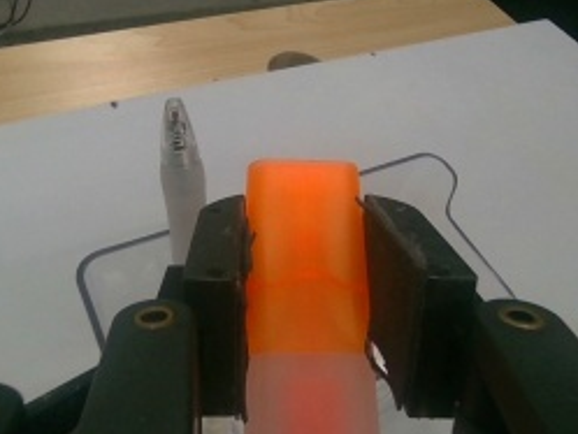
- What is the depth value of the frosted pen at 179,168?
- Close to 125 millimeters.
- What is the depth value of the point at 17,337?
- Close to 213 millimeters.
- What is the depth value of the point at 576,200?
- Close to 340 millimeters.
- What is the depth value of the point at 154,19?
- Close to 1525 millimeters.
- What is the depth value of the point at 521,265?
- Close to 296 millimeters.
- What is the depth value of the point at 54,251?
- Close to 241 millimeters.
